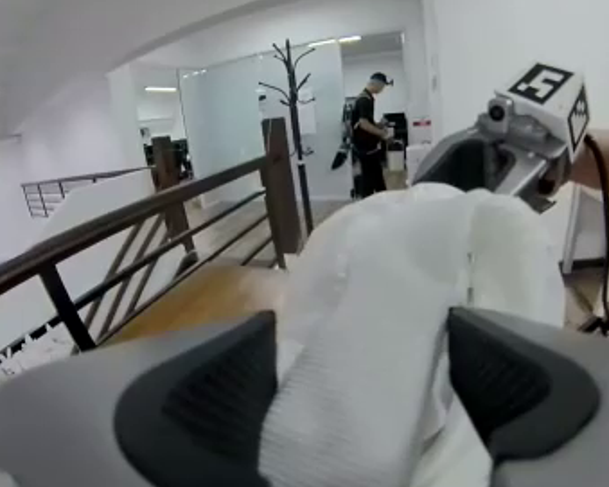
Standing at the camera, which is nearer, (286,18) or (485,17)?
(485,17)

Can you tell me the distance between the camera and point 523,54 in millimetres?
1059

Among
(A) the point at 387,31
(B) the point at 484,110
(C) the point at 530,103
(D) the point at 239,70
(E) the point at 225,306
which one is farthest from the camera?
(D) the point at 239,70

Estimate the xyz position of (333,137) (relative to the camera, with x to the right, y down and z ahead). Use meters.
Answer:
(0.396, -1.555, 3.758)

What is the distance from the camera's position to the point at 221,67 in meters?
3.739

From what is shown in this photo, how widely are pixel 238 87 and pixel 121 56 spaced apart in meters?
1.907

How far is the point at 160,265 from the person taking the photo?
267.5 centimetres

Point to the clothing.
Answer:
(388, 266)

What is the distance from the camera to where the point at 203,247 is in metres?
3.271

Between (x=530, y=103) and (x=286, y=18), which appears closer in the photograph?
(x=530, y=103)

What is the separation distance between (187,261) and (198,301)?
2.169m

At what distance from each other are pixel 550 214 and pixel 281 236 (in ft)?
6.675

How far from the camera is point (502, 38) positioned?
1.067 m

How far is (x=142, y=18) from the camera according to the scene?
1.919 metres

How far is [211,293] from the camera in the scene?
97.2 centimetres

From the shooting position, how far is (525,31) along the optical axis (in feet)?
3.205

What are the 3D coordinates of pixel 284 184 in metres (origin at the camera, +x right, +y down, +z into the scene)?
(-0.166, -0.471, 2.159)

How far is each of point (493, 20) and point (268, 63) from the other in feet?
10.541
